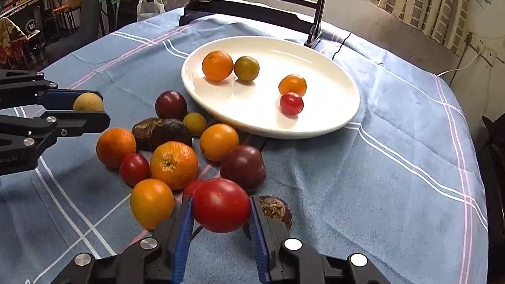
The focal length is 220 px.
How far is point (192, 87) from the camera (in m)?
0.269
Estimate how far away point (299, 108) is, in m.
0.255
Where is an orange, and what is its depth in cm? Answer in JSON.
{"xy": [173, 161], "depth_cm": 18.7}
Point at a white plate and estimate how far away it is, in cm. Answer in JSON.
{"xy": [251, 108], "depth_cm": 27.9}
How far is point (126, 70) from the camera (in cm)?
34.8
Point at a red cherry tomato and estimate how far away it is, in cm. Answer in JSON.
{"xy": [221, 204], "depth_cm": 10.6}
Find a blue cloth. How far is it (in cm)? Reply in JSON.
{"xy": [389, 187], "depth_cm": 20.2}
